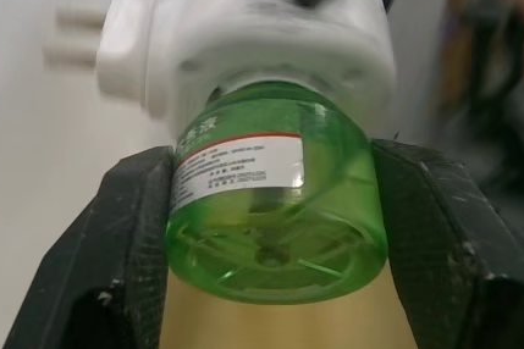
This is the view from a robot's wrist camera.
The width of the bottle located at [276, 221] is 1.4 in.
